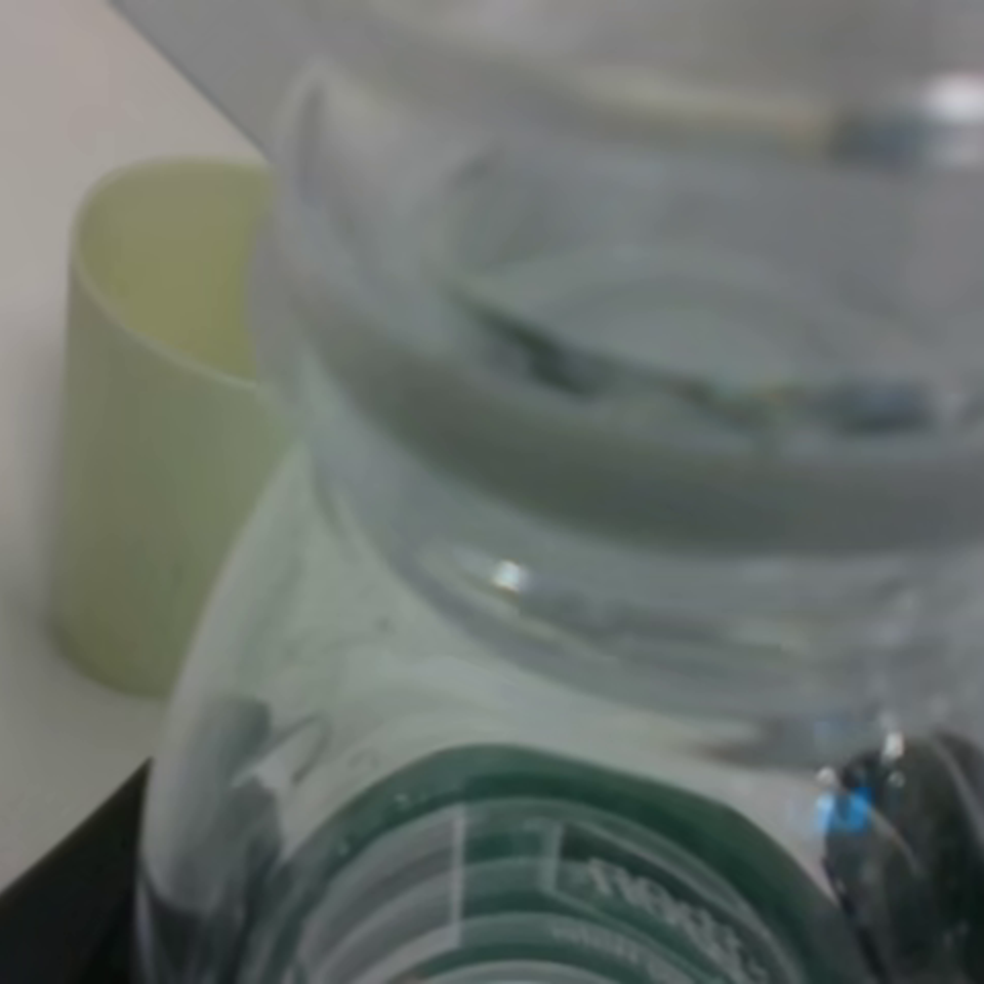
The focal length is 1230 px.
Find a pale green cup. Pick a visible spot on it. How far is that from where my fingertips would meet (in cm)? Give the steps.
Where the fingertips would meet: pixel (561, 816), depth ≈ 12.0 cm
Pale green cup: pixel (175, 439), depth ≈ 25.3 cm
Ahead = object depth − fingertip depth = 25.3 − 12.0 = 13.3 cm
Right of the fingertips ≈ -7.4 cm
Down from the fingertips ≈ -4.3 cm
Total distance = √(ahead² + right² + down²) = √(13.3² + (-7.4)² + (-4.3)²) = 15.8 cm
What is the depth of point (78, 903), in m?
0.106
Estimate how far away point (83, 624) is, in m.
0.293
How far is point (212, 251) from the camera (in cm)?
31.3
